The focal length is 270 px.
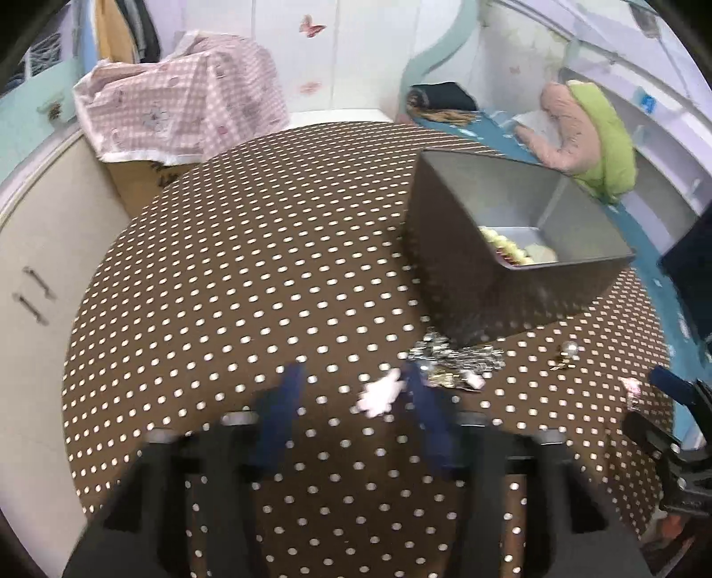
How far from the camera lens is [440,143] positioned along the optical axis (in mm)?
307

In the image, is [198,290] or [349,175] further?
[349,175]

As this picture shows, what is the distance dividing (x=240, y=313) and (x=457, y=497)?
0.152 m

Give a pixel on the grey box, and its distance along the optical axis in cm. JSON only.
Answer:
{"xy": [503, 284], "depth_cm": 9.6}

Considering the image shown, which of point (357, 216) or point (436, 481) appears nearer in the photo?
point (436, 481)

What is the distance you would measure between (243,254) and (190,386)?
0.094 metres

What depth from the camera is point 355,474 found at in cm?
10.6

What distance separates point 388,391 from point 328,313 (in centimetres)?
5.5

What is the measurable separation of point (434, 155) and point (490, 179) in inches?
2.02

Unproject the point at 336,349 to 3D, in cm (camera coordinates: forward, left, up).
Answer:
(14.2, 1.1, -2.6)

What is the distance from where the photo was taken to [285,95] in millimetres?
1101

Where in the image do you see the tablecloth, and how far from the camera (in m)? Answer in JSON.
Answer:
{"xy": [223, 289], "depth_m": 0.158}

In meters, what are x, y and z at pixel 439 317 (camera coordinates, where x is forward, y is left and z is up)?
(0.148, -0.045, -0.011)

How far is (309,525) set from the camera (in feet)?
0.295

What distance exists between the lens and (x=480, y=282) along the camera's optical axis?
0.343 ft

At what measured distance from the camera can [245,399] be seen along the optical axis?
4.81 inches

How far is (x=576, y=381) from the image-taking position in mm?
134

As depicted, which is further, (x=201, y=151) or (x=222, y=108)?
(x=201, y=151)

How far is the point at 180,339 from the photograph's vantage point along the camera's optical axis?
0.446 ft
